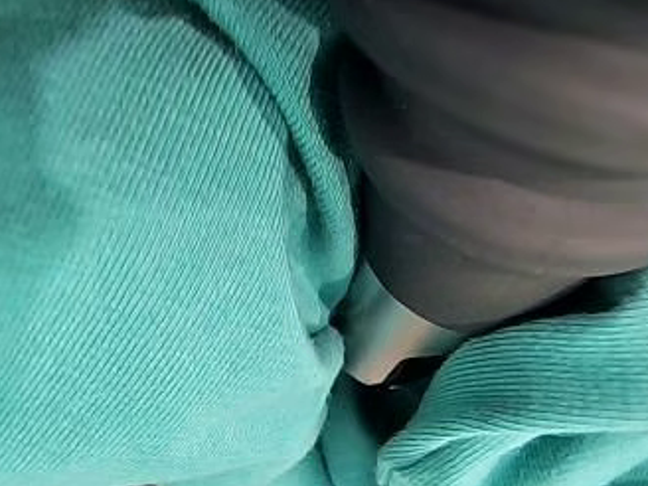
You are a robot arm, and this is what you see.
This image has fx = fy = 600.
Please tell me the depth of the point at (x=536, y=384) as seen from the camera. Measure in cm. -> 6.6 centimetres
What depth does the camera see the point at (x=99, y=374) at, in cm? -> 6.2 centimetres
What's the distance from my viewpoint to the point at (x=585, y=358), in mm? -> 65 millimetres
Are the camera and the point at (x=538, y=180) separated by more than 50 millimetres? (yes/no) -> yes
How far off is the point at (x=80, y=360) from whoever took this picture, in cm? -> 6.1 centimetres
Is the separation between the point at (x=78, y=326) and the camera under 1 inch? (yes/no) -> no
